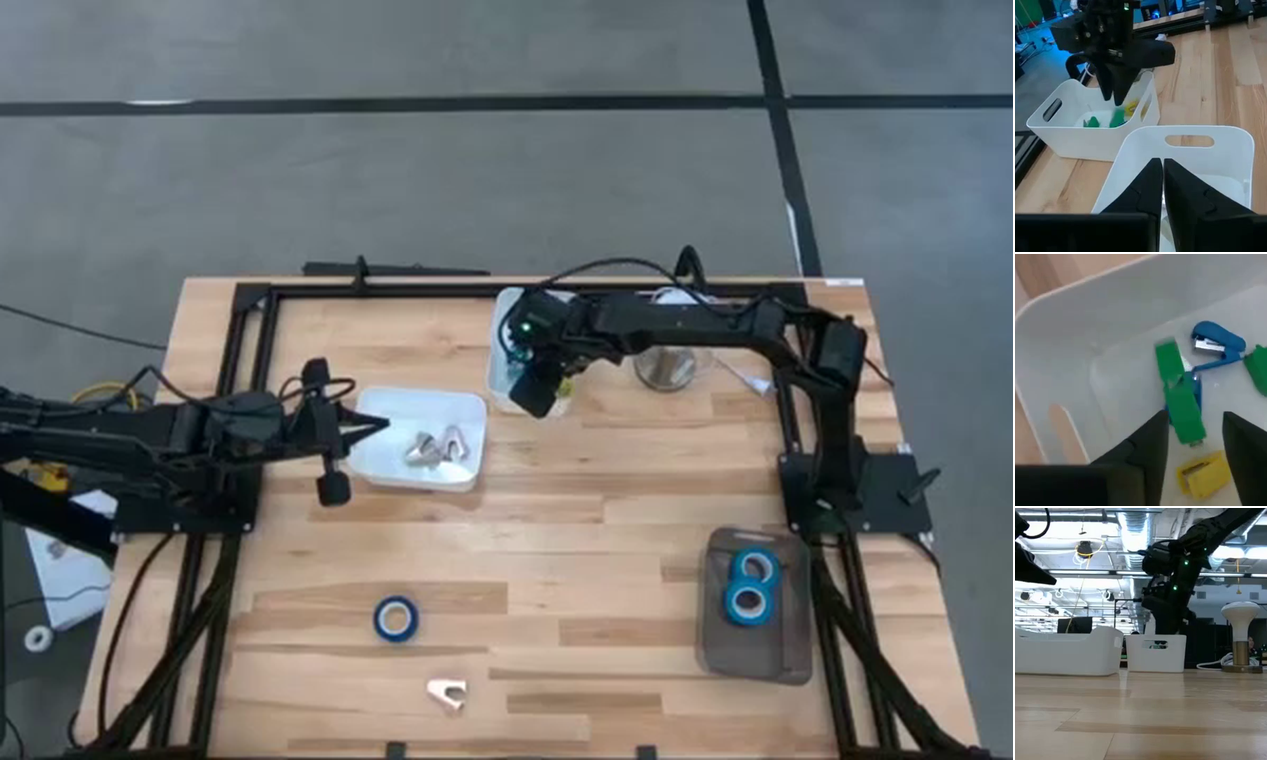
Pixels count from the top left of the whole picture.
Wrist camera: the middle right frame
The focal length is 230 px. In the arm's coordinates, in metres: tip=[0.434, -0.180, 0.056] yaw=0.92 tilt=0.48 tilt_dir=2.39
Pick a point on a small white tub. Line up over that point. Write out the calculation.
Small white tub: at (1034, 317)
Where the gripper would land: (1189, 418)
Gap right in the image ≈ -0.073 m
Gap up in the image ≈ 0.045 m
Image right, in the arm's axes = (cos(yaw), sin(yaw)) = (cos(0.92), sin(0.92)) = (0.606, 0.796)
Image up, in the arm's axes = (-sin(yaw), cos(yaw)) = (-0.796, 0.606)
Move = gap right × image right + gap up × image up = -0.073 × (0.606, 0.796) + 0.045 × (-0.796, 0.606) = (-0.080, -0.031) m
Target = tip + move = (0.434, -0.180) + (-0.080, -0.031) = (0.354, -0.211) m
Distance to move = √((-0.080)² + (-0.031)²) = 0.086 m
Lined up before the move (within 0.02 m)? 0.086 ≥ 0.02, so no
